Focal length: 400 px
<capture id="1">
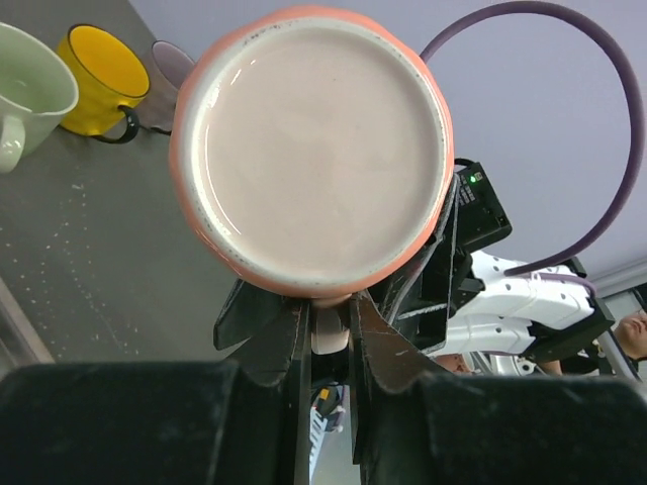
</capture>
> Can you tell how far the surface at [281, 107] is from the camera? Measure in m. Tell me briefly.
I'd say 0.101m.
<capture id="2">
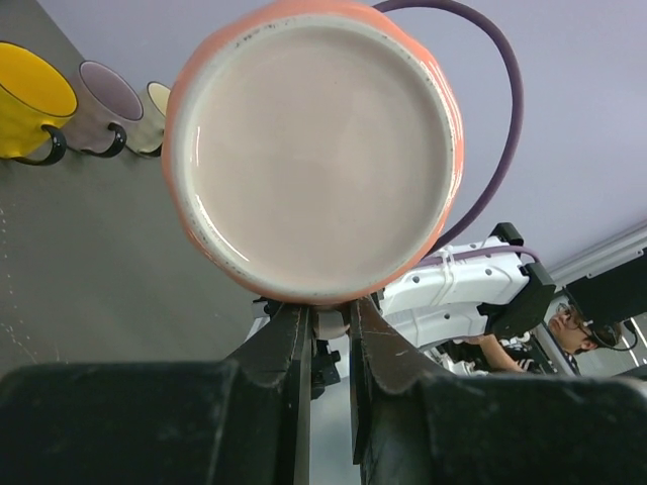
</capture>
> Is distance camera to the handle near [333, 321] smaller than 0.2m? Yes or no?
yes
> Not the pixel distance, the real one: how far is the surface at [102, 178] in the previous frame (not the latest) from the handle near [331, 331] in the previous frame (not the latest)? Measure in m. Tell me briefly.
Just about 0.420m.
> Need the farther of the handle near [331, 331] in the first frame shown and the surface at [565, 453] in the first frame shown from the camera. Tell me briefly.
Looks like the handle near [331, 331] in the first frame shown.
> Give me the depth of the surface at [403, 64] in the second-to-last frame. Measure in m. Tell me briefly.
0.100m, roughly.
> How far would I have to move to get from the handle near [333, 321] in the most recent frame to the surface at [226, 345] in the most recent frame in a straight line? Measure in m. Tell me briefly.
I get 0.480m.
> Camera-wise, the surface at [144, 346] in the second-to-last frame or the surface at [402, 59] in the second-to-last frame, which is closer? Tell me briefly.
The surface at [402, 59] in the second-to-last frame, I think.
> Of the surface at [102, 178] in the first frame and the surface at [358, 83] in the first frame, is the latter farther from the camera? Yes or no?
no
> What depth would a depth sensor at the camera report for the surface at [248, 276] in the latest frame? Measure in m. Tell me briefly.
Roughly 0.105m from the viewpoint.
